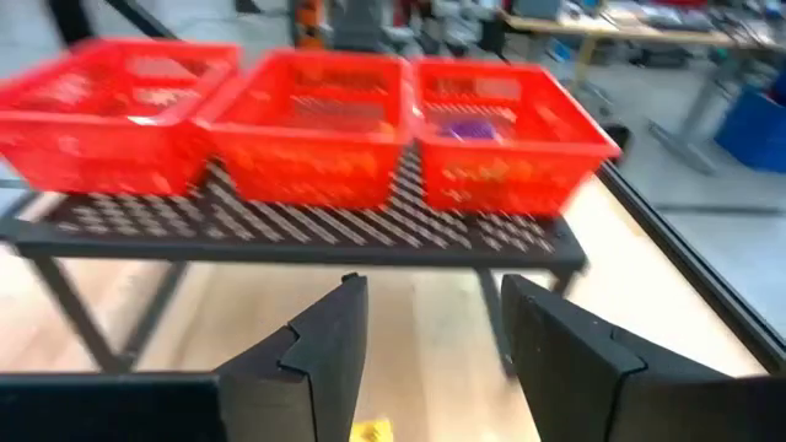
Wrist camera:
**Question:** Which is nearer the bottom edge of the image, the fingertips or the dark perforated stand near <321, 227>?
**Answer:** the fingertips

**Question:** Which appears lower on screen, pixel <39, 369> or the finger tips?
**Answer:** pixel <39, 369>

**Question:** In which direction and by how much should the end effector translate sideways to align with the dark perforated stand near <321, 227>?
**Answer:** 55 mm to the left

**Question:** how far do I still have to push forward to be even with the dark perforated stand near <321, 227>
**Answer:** 123 mm

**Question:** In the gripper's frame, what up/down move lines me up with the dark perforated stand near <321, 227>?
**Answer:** 30 mm down

